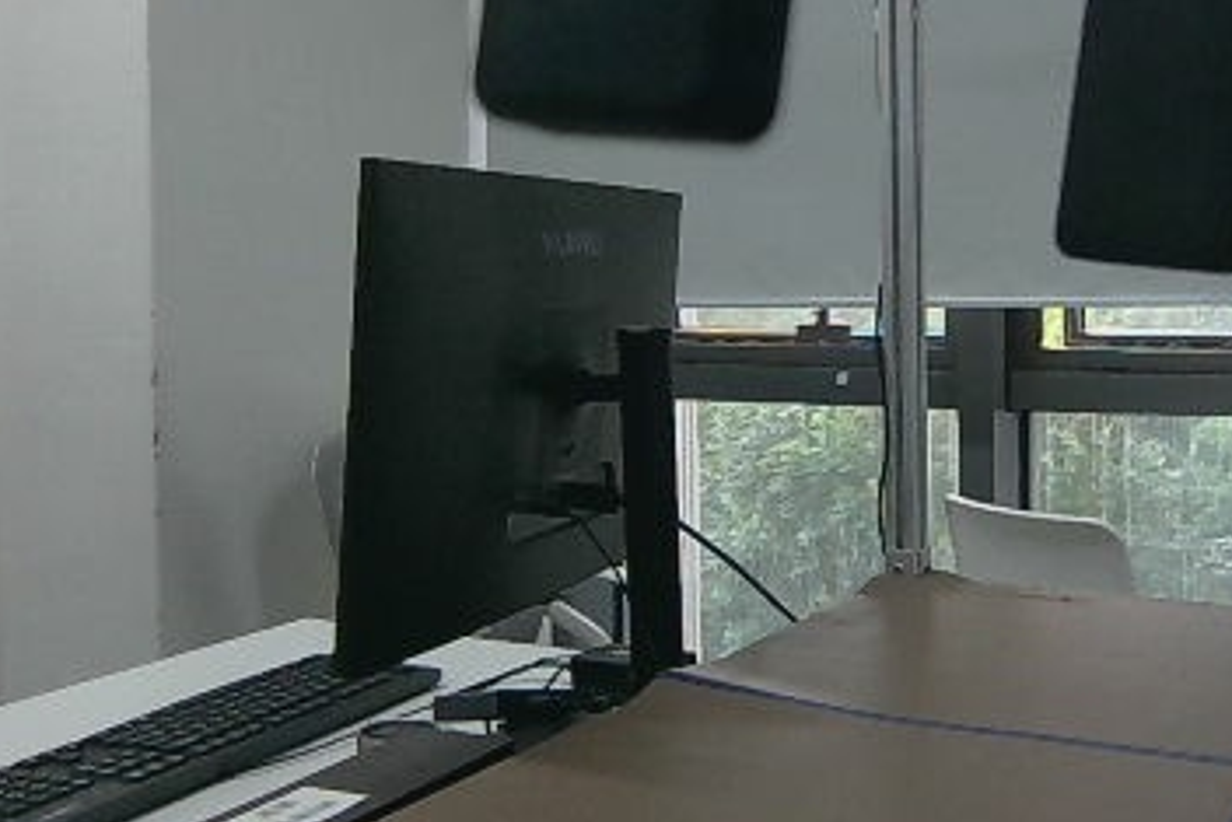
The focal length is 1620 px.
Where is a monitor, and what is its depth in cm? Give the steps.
Pixel: (509, 477)
Opposite edges: (511, 612), (534, 179)
Size in the image = √((534 - 511)² + (612 - 179)²) = 434 px
Actual size ≈ 31.1 cm
Distance = focal length · actual size / size in the image = 1620 · 31.1 / 434 = 116.1 cm
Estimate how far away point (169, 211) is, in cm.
227.9
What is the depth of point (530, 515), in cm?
118.3
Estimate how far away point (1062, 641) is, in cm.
117.6
